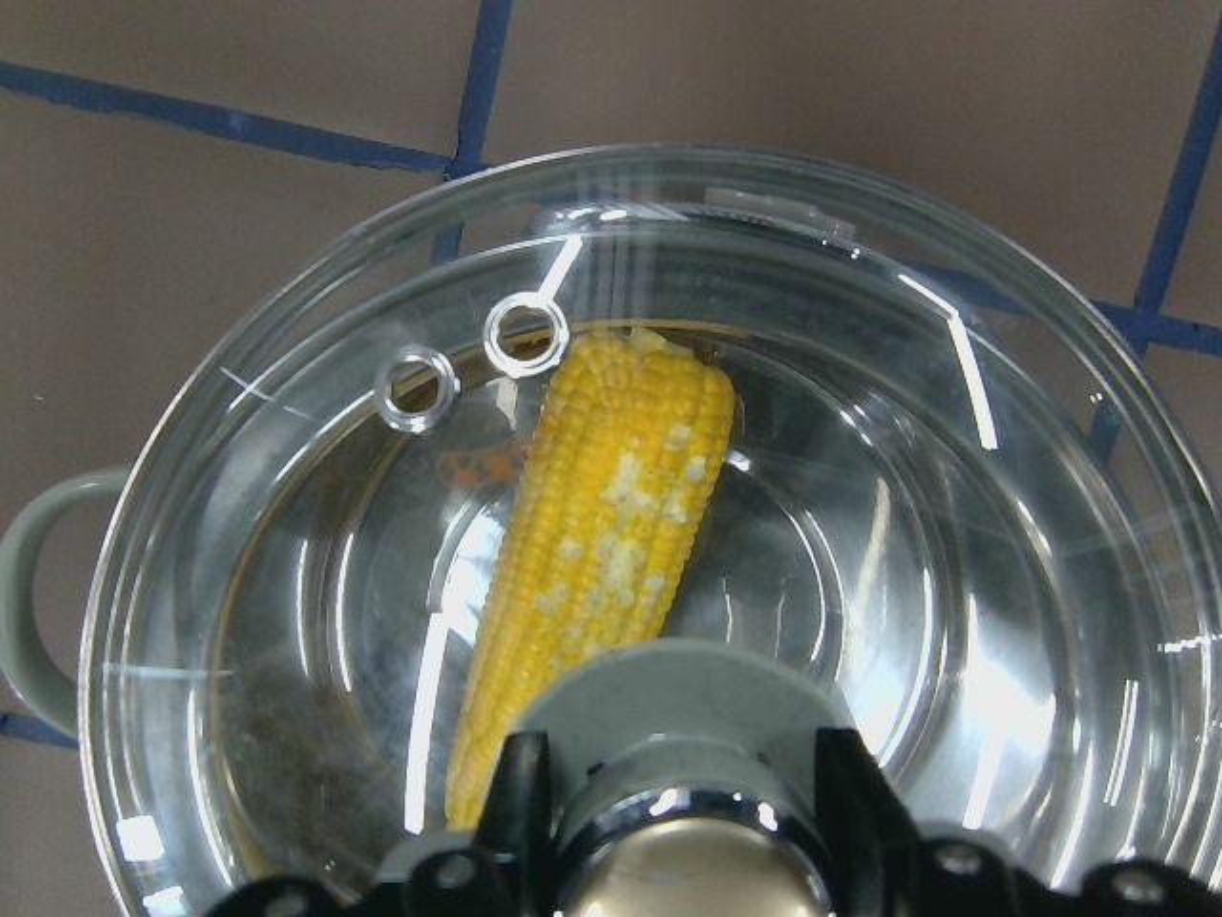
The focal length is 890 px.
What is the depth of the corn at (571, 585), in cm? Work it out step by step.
Real size ≈ 4.8 cm
Endpoints: (498, 561), (662, 616)
Size in pixels = √((662 - 498)² + (616 - 561)²) = 173 px
Depth = focal length × real size / size in pixels = 890 × 4.8 / 173 = 24.7 cm
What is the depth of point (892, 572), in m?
0.277
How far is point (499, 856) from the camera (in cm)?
11.5
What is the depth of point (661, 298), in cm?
21.1
